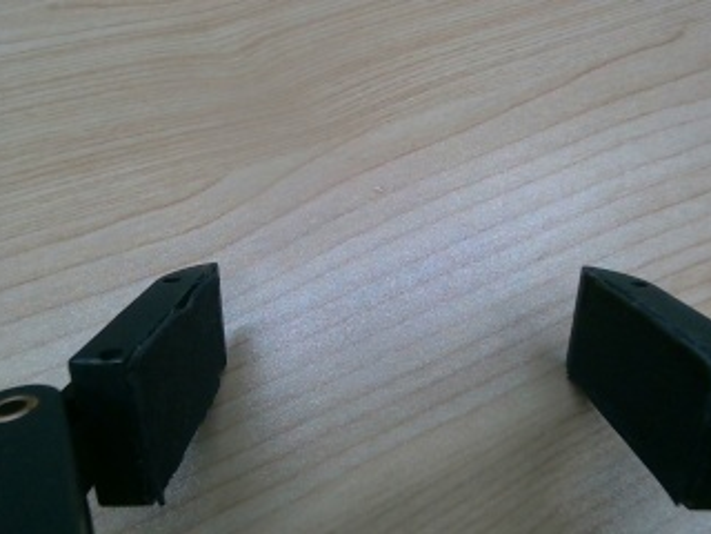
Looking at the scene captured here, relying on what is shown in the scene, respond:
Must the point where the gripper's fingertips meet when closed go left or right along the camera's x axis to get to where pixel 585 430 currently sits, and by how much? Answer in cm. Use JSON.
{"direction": "right", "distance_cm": 3.8}

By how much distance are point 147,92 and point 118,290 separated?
0.067 meters

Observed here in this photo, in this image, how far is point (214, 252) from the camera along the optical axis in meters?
0.117

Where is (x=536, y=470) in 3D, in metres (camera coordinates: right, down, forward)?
(0.035, 0.039, 0.093)

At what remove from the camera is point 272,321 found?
0.355ft

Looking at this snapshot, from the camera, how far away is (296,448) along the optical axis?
0.311ft

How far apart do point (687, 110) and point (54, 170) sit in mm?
181

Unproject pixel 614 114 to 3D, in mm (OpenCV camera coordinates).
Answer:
(76, -44, 141)

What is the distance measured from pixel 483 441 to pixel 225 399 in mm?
53

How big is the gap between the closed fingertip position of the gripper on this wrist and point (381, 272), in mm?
7

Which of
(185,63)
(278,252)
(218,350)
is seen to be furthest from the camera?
(185,63)

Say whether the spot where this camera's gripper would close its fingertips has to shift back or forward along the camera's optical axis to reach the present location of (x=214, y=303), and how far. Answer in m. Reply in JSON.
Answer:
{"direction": "back", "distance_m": 0.028}

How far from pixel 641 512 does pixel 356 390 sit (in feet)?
0.190

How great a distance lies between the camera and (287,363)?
0.103 m

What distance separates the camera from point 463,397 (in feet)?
0.329

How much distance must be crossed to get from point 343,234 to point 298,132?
0.120ft

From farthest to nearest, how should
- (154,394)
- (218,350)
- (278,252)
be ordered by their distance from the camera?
(278,252) > (218,350) > (154,394)

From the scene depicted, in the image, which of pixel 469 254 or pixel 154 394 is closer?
pixel 154 394

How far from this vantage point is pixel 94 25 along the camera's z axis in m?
0.159

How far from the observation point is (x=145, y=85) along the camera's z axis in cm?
14.5

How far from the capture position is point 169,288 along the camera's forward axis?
80 millimetres

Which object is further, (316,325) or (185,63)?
(185,63)

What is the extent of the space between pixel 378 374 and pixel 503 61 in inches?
4.29

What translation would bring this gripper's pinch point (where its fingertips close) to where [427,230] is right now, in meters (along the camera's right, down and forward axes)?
(0.009, -0.017, 0.007)

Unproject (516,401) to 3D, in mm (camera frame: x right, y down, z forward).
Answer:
(33, 28, 100)

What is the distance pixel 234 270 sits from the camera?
4.50 inches
